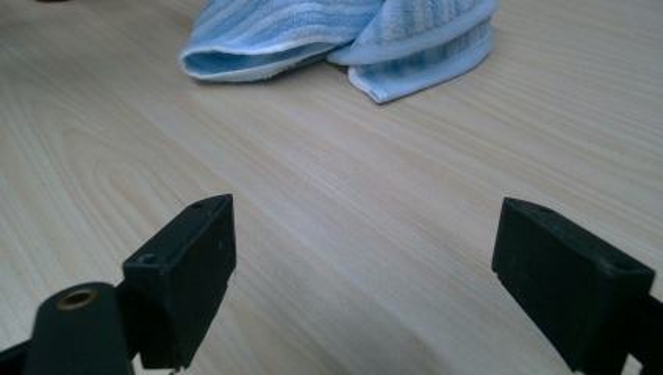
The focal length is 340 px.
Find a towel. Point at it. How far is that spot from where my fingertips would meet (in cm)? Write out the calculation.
Where the fingertips would meet: at (357, 207), depth ≈ 11.2 cm
Towel: at (344, 30), depth ≈ 21.5 cm
Ahead = object depth − fingertip depth = 21.5 − 11.2 = 10.3 cm
Right of the fingertips ≈ 0.0 cm
Down from the fingertips ≈ -10.6 cm
Distance = √(ahead² + right² + down²) = √(10.3² + 0.0² + (-10.6)²) = 14.8 cm
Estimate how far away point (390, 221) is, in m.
0.16
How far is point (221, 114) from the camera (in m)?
0.21
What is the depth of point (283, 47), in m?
0.20
